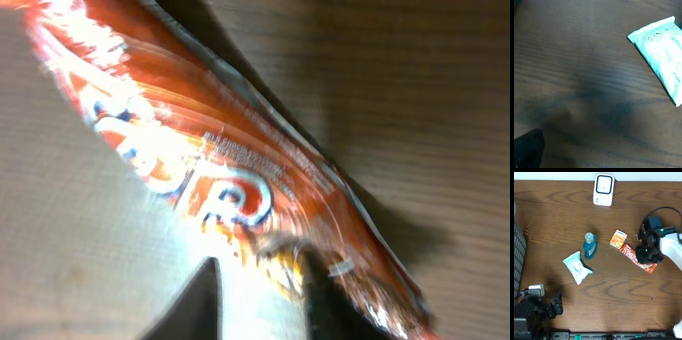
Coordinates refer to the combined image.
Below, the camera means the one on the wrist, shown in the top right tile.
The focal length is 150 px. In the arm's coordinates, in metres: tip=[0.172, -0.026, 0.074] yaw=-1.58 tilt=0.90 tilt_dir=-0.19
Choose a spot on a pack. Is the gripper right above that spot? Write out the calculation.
Pack: at (673, 59)
Spot straight below the gripper: (597, 144)
Gap right in the picture ≈ 0.097 m
Gap up in the picture ≈ 0.114 m
Picture right, in the arm's axes = (cos(yaw), sin(yaw)) = (cos(-1.58), sin(-1.58)) = (-0.009, -1.000)
Picture up, in the arm's axes = (-sin(yaw), cos(yaw)) = (1.000, -0.009)
Move = gap right × picture right + gap up × picture up = 0.097 × (-0.009, -1.000) + 0.114 × (1.000, -0.009) = (0.113, -0.098) m
Goal = tip + move = (0.172, -0.026) + (0.113, -0.098) = (0.285, -0.124) m
Length of the move = √(0.113² + (-0.098)²) = 0.150 m
Lined up (within 0.02 m)? 0.150 ≥ 0.02, so no
